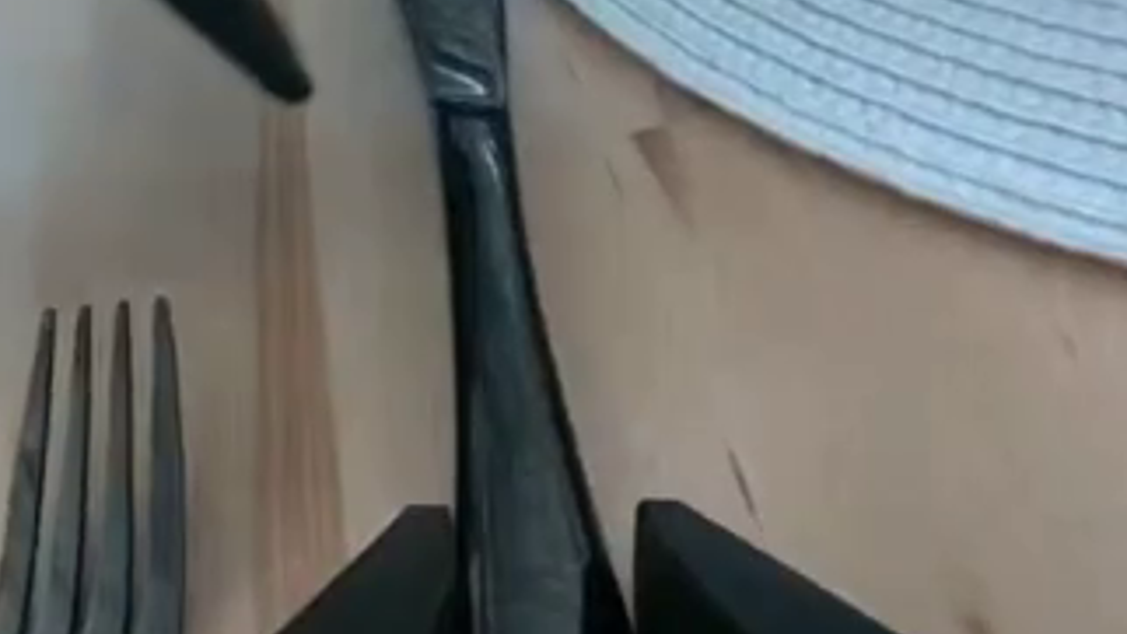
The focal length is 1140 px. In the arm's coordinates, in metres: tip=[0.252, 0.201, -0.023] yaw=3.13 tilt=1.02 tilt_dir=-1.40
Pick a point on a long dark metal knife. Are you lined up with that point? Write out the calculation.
Long dark metal knife: at (491, 422)
Where the gripper would land, going straight down: (548, 554)
Error right in the image ≈ -0.003 m
Error up in the image ≈ 0.010 m
Image right, in the arm's axes = (cos(yaw), sin(yaw)) = (cos(3.13), sin(3.13)) = (-1.000, 0.012)
Image up, in the arm's axes = (-sin(yaw), cos(yaw)) = (-0.012, -1.000)
Move = error right × image right + error up × image up = -0.003 × (-1.000, 0.012) + 0.010 × (-0.012, -1.000) = (0.003, -0.010) m
Goal = tip + move = (0.252, 0.201) + (0.003, -0.010) = (0.255, 0.191) m
Length of the move = √(0.003² + (-0.010)²) = 0.010 m
Lined up (within 0.02 m)? 0.010 < 0.02, so yes
